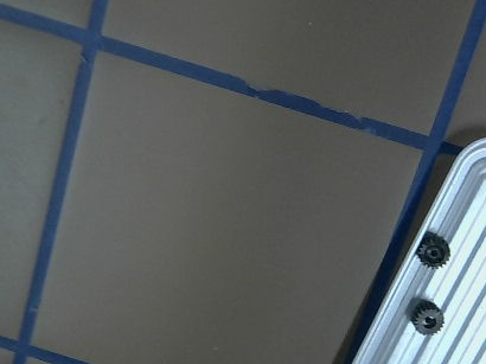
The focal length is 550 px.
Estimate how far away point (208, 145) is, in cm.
38.0
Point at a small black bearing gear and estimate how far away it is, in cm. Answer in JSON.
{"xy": [434, 253], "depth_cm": 37.7}
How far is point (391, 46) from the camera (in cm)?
35.7
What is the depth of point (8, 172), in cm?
39.4
